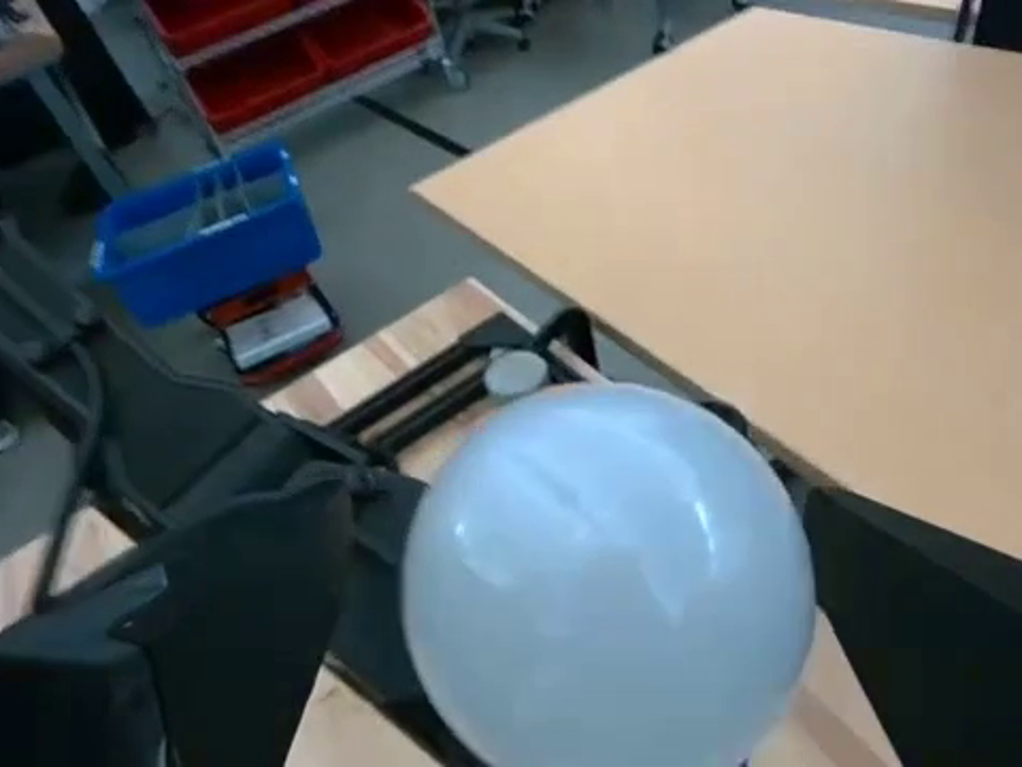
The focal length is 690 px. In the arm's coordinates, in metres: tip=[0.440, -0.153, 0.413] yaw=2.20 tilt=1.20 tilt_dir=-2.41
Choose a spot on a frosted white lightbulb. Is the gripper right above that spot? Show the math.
Frosted white lightbulb: at (610, 565)
Spot straight below the gripper: (583, 504)
Gap right in the picture ~ 0.005 m
Gap up in the picture ~ -0.019 m
Picture right, in the arm's axes = (cos(yaw), sin(yaw)) = (cos(2.20), sin(2.20)) = (-0.589, 0.808)
Picture up, in the arm's axes = (-sin(yaw), cos(yaw)) = (-0.808, -0.589)
Move = gap right * picture right + gap up * picture up = 0.005 * (-0.589, 0.808) + (-0.019) * (-0.808, -0.589) = (0.012, 0.015) m
Target = tip + move = (0.440, -0.153) + (0.012, 0.015) = (0.452, -0.138) m
Distance to move = sqrt(0.012**2 + 0.015**2) = 0.019 m
Lined up (within 0.02 m)? 0.019 < 0.02, so yes
